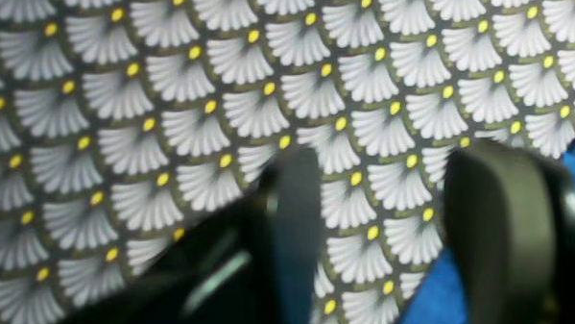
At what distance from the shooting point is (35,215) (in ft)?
0.85

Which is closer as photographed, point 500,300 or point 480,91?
point 500,300

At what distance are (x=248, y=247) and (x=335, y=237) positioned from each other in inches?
6.42

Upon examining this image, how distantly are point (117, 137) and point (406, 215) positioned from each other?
0.14m

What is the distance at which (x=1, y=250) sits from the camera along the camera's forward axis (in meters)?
0.26

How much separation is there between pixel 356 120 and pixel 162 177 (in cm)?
9.4

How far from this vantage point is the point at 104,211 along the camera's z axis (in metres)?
0.26

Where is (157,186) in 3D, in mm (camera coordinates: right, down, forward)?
(-58, 12, 259)

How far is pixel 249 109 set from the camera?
0.862 feet

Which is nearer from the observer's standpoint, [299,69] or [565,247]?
[565,247]

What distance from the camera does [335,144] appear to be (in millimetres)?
255

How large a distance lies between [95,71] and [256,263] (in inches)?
8.12

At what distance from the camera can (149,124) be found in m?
0.27

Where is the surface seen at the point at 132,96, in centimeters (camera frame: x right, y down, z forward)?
(-6.9, -2.9, 26.9)

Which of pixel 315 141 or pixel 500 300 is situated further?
pixel 315 141

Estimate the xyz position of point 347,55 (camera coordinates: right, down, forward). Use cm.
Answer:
(3.0, -5.2, 26.1)

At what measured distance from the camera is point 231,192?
10.09 inches

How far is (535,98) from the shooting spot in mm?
253

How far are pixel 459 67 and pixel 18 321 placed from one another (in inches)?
9.23

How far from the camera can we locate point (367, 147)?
0.837ft

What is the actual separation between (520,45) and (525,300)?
21.6cm
